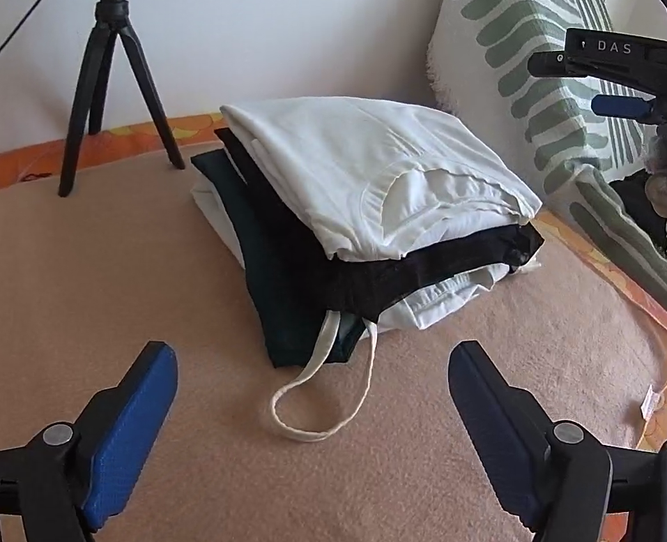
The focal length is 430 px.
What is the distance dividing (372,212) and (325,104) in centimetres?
15.1

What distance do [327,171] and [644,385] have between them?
35.9 cm

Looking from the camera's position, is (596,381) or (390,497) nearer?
(390,497)

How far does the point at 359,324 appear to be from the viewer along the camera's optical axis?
11.11 inches

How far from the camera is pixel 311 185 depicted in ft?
0.875

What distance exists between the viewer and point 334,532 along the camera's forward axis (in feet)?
0.658

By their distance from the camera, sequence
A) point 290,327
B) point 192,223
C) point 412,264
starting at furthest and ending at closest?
point 192,223, point 412,264, point 290,327

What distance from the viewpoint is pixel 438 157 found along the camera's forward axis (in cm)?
34.7

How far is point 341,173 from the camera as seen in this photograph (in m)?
0.304

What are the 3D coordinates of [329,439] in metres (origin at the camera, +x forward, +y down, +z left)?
(0.243, 0.101, 0.002)

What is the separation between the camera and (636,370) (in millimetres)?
339

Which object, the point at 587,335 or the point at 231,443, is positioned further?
the point at 587,335

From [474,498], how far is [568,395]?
0.132 meters

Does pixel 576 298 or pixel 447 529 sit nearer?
pixel 447 529

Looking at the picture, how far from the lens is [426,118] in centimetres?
40.8

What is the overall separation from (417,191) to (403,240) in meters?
0.052

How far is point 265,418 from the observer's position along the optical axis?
0.244 metres

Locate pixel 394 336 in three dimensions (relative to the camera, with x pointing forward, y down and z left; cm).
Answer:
(31.4, 4.9, -4.6)

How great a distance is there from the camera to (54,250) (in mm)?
293

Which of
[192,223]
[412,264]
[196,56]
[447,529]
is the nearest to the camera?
[447,529]

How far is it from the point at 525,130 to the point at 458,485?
1.850ft

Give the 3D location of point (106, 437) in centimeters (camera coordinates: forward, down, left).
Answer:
(7.2, 3.4, 4.4)

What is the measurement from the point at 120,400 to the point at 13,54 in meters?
0.447
